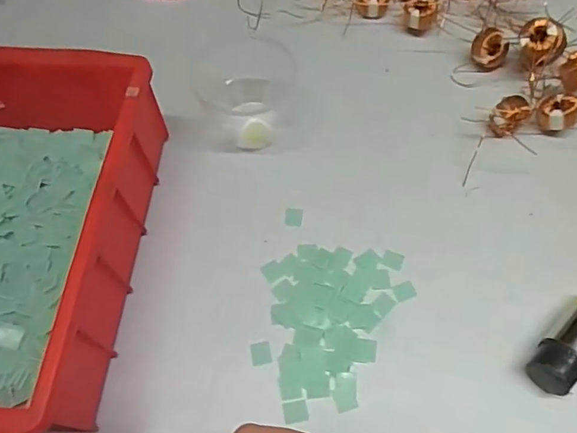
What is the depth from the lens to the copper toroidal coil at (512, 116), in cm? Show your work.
Edges: (525, 98), (491, 133)
Physical size across the view: about 3.2 cm
Size in pixels = sqrt((525 - 491)^2 + (133 - 98)^2) = 49 px
Focal length: about 470 px
Distance = focal length * physical size / size in pixels = 470 * 3.2 / 49 = 30.7 cm
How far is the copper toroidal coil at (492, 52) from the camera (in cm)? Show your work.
Edges: (489, 27), (489, 71)
Physical size across the view: about 3.1 cm
Size in pixels = 71 - 27 = 44 px
Distance = focal length * physical size / size in pixels = 470 * 3.1 / 44 = 33.1 cm
